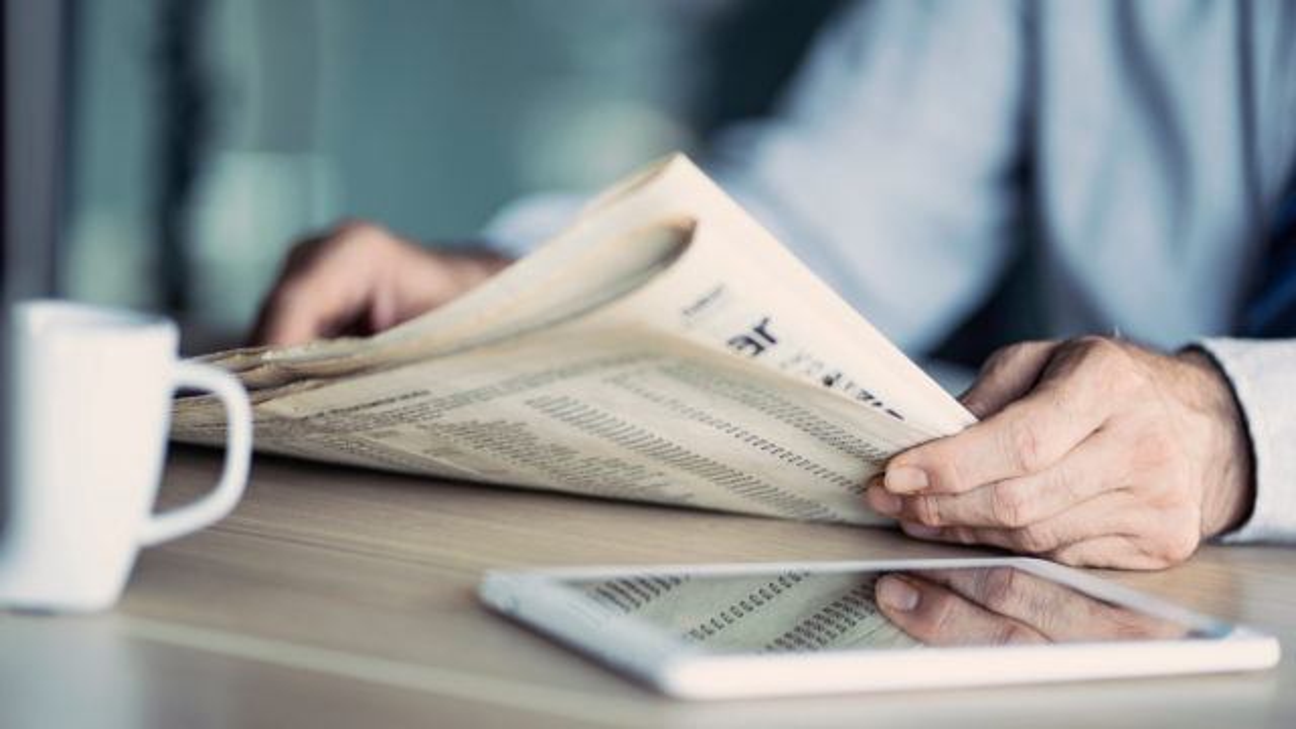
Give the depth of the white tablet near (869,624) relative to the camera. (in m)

0.892

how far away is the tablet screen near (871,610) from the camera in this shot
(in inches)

35.9

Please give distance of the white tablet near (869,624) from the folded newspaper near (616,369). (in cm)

14.4

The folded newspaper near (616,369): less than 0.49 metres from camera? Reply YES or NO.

NO

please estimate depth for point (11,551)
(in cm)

86.8

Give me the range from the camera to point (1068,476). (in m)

1.059

